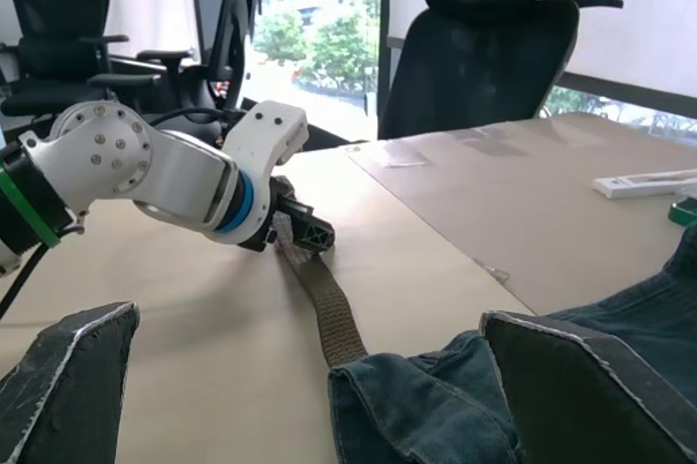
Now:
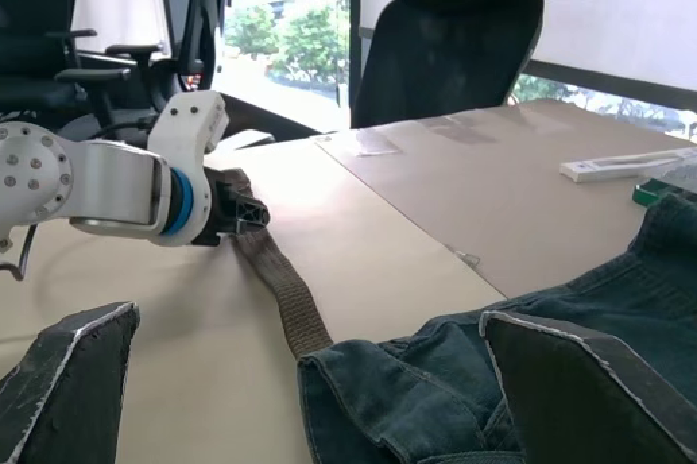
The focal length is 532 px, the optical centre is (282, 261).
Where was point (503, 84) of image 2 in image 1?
[535, 96]
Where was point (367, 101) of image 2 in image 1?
[395, 111]
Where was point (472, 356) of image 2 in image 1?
hidden
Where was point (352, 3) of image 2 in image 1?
[382, 11]
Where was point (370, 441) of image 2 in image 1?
[399, 455]
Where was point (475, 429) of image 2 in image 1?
[505, 447]
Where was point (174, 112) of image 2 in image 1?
moved
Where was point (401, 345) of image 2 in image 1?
[430, 361]
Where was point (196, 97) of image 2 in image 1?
moved
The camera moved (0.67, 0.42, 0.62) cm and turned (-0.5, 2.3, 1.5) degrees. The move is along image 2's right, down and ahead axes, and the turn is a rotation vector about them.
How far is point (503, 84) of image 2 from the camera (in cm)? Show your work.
Match in image 1: (535, 96)
Lens distortion: small
Without the rotation = (535, 96) rotated by (0.5, -2.3, -1.5) degrees = (506, 88)
Shift in y = 88 - 84 = 4 px, too small to triangulate
Depth by eye ≈ 87.7 cm
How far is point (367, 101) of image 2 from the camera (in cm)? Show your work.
Match in image 1: (395, 111)
Lens distortion: small
Without the rotation = (395, 111) rotated by (0.5, -2.3, -1.5) degrees = (369, 105)
Shift in y = 105 - 101 = 4 px, too small to triangulate
Depth by eye ≈ 121.1 cm
